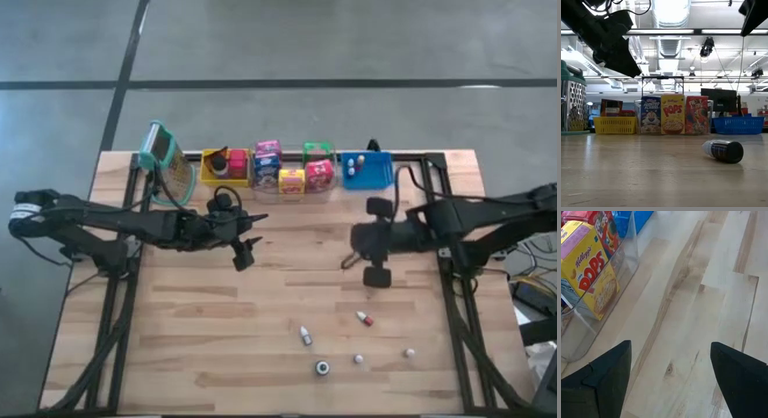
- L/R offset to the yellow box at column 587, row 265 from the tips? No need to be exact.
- left 10 cm
